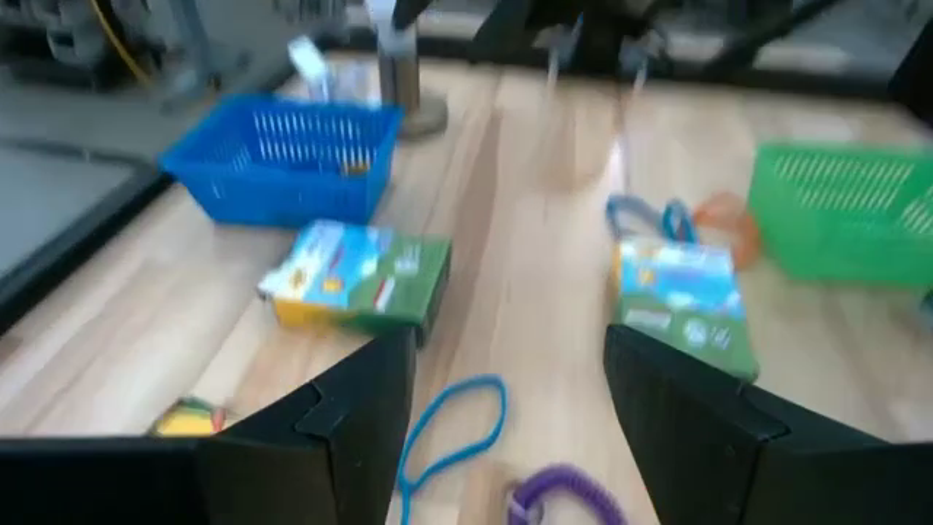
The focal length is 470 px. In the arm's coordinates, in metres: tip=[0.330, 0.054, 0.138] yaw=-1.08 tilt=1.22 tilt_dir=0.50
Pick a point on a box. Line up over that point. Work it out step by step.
Box: at (357, 279)
Spot straight below the gripper: below the image
Error right in the image ≈ -0.082 m
Error up in the image ≈ 0.147 m
Image right, in the arm's axes = (cos(yaw), sin(yaw)) = (cos(-1.08), sin(-1.08)) = (0.471, -0.882)
Image up, in the arm's axes = (-sin(yaw), cos(yaw)) = (0.882, 0.471)
Move = error right × image right + error up × image up = -0.082 × (0.471, -0.882) + 0.147 × (0.882, 0.471) = (0.091, 0.142) m
New position = tip + move = (0.330, 0.054) + (0.091, 0.142) = (0.421, 0.196) m
Distance to move = √(0.091² + 0.142²) = 0.169 m
Lined up already (within 0.02 m)? 0.169 ≥ 0.02, so no
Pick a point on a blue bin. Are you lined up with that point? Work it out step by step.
Blue bin: at (267, 159)
Spot straight below the gripper: below the image
Error right in the image ≈ -0.198 m
Error up in the image ≈ 0.319 m
Image right, in the arm's axes = (cos(yaw), sin(yaw)) = (cos(-1.08), sin(-1.08)) = (0.471, -0.882)
Image up, in the arm's axes = (-sin(yaw), cos(yaw)) = (0.882, 0.471)
Move = error right × image right + error up × image up = -0.198 × (0.471, -0.882) + 0.319 × (0.882, 0.471) = (0.188, 0.325) m
New position = tip + move = (0.330, 0.054) + (0.188, 0.325) = (0.518, 0.379) m
Distance to move = √(0.188² + 0.325²) = 0.375 m
Lined up (within 0.02 m)? 0.375 ≥ 0.02, so no
